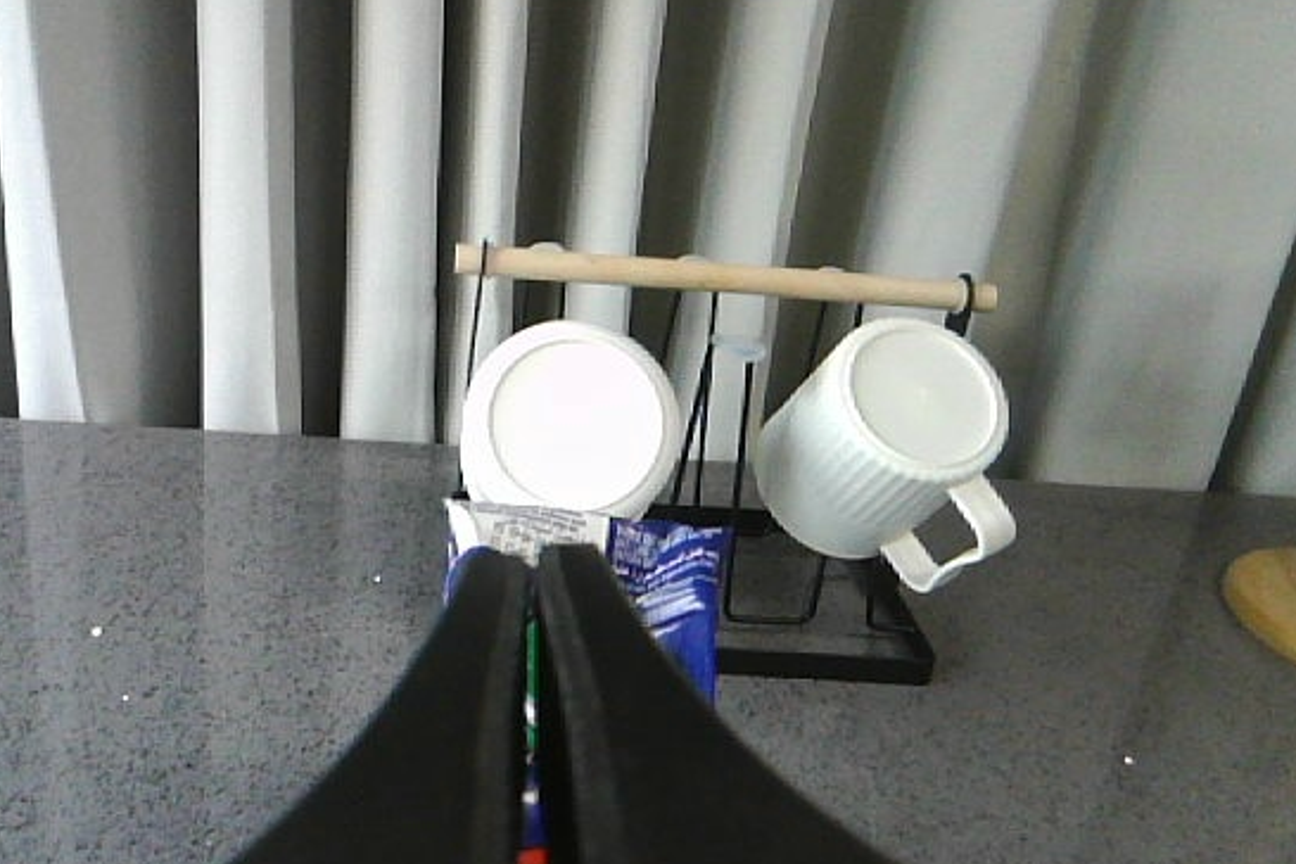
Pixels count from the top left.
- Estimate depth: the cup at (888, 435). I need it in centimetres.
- Around 46.2 centimetres.
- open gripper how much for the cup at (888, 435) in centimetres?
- Around 9.7 centimetres.
